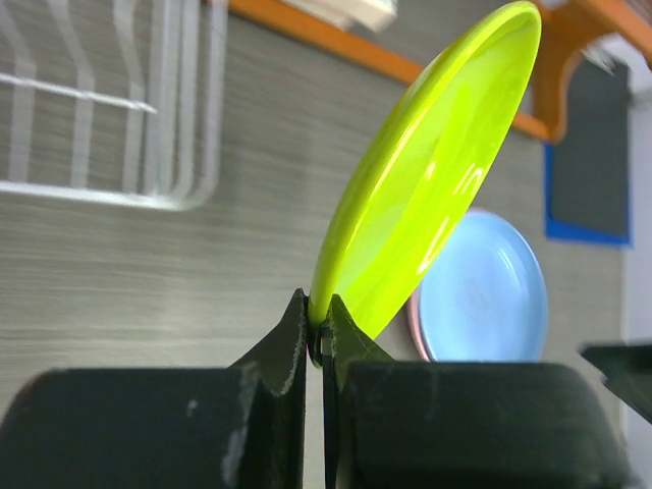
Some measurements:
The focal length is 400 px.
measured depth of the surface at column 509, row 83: 169 mm
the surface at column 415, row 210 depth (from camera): 193 mm
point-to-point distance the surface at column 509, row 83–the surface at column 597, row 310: 624 mm
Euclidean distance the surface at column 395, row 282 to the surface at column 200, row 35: 248 mm
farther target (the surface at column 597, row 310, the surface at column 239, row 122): the surface at column 597, row 310
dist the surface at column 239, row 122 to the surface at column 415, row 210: 193 mm
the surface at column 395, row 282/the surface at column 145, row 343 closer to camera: the surface at column 395, row 282
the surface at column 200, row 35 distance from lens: 307 mm
